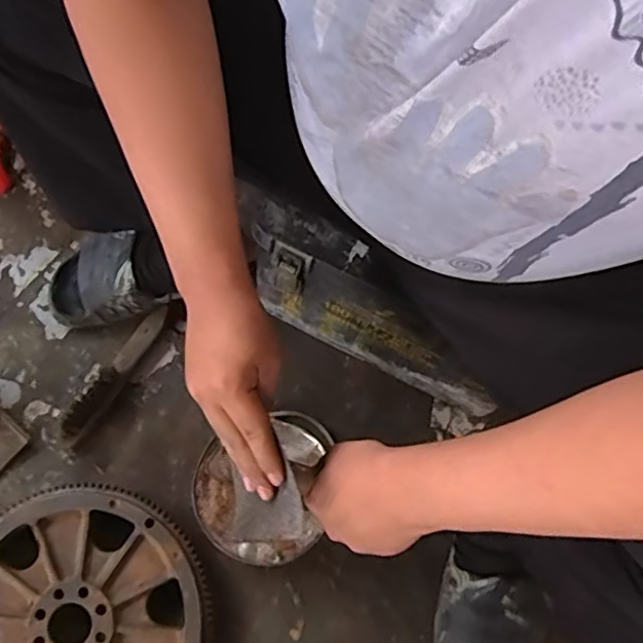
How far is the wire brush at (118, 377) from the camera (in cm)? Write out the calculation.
Opposite edges: (166, 303), (62, 448)
Real span across the line of sight ≈ 24.3 cm
Span in pixels = √((166 - 62)² + (448 - 303)²) = 178 px
Focal length ≈ 590 px
Depth = focal length · real span / span in pixels = 590 · 24.3 / 178 = 80.5 cm
